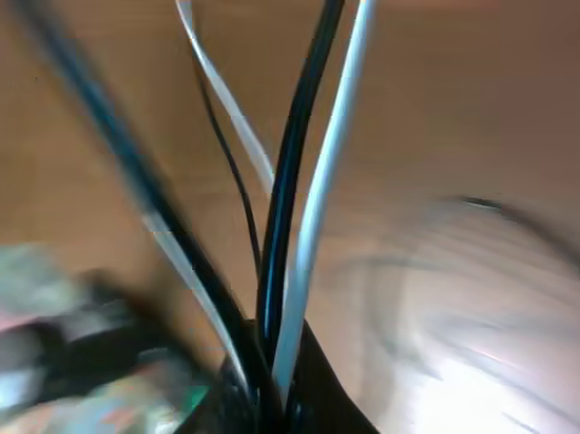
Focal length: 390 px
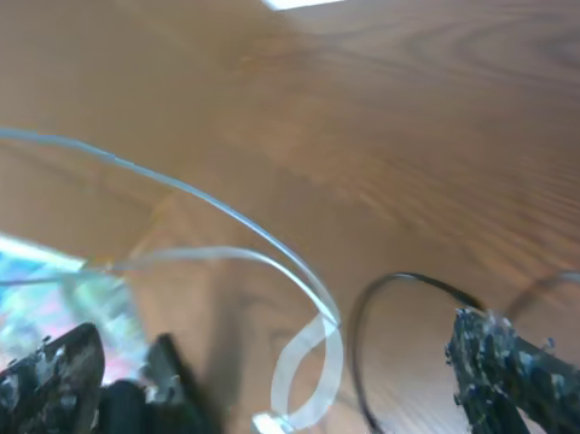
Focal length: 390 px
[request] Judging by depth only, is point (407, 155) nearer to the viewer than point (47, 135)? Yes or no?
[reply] yes
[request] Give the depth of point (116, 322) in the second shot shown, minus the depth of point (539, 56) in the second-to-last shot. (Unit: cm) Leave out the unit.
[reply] 83.2
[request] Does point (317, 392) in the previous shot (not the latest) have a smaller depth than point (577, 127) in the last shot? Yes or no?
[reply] yes
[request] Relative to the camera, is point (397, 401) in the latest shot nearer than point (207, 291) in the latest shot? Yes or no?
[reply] yes
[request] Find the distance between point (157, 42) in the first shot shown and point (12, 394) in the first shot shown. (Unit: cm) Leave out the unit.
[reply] 43.2
